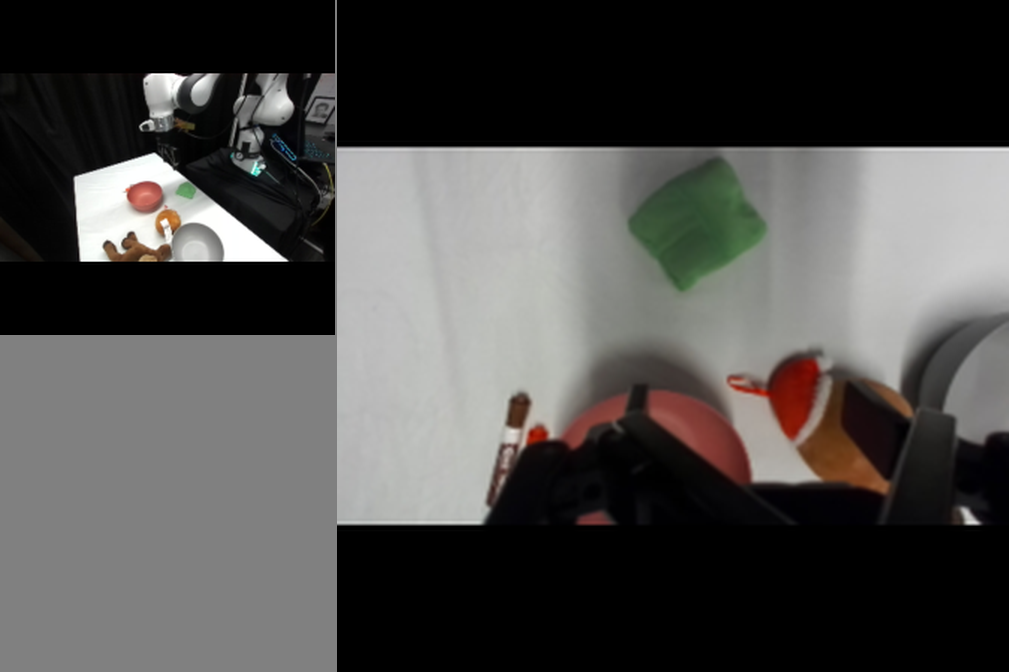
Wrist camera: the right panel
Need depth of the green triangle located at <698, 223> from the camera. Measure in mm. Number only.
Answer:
285
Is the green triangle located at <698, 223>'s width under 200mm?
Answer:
yep
